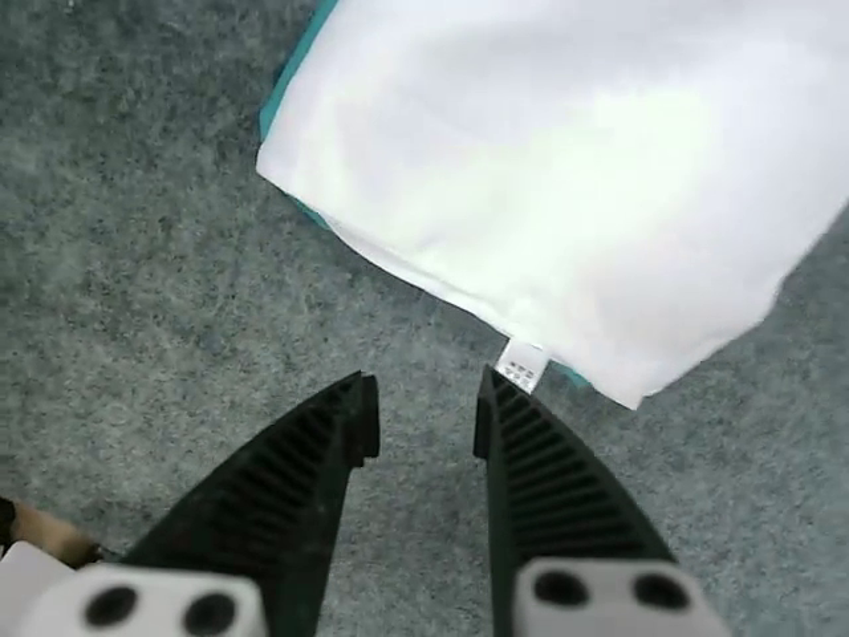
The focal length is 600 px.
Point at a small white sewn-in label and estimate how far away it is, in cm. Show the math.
Position in the image: (523, 361)
Edge pixels: (501, 354), (541, 375)
Apparent span = √((541 − 501)² + (375 − 354)²) = 45 px
Actual span ≈ 1.5 cm
Depth = focal length × actual span ÷ apparent span = 600 × 1.5 ÷ 45 = 20.0 cm
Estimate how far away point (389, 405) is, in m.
0.26
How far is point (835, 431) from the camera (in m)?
0.28
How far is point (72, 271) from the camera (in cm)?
22.4
